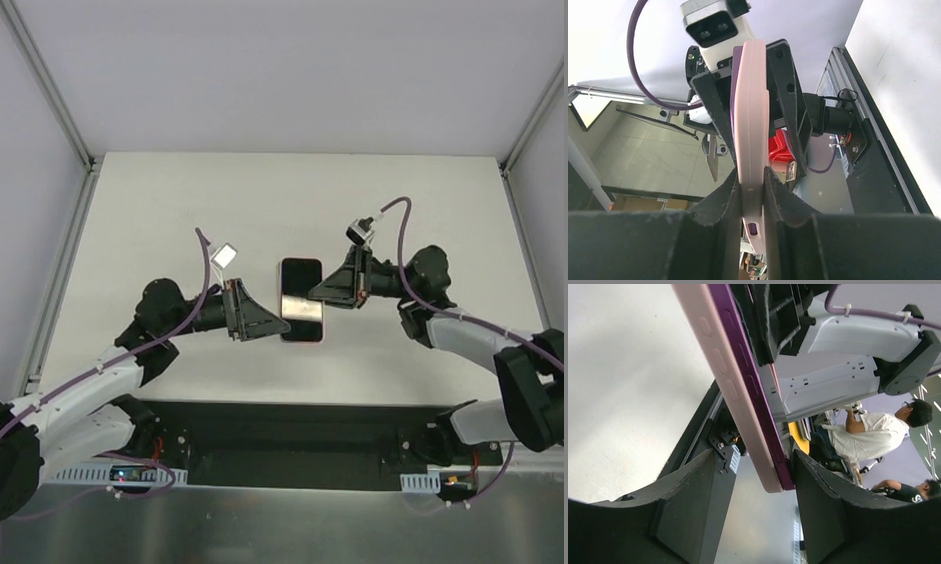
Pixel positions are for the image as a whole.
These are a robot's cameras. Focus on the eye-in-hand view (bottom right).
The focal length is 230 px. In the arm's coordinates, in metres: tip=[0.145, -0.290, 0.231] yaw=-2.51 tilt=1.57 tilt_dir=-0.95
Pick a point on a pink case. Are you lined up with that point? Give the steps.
Pink case: at (721, 360)
Spot straight below the gripper: (753, 453)
Error right in the image ~ -0.064 m
Error up in the image ~ 0.006 m
Image right, in the arm's axes = (cos(yaw), sin(yaw)) = (cos(-2.51), sin(-2.51)) = (-0.807, -0.590)
Image up, in the arm's axes = (-sin(yaw), cos(yaw)) = (0.590, -0.807)
Move = error right * image right + error up * image up = -0.064 * (-0.807, -0.590) + 0.006 * (0.590, -0.807) = (0.055, 0.033) m
Goal = tip + move = (0.145, -0.290) + (0.055, 0.033) = (0.200, -0.257) m
Length of the move = sqrt(0.055**2 + 0.033**2) = 0.064 m
Lined up (within 0.02 m)? 0.064 >= 0.02, so no
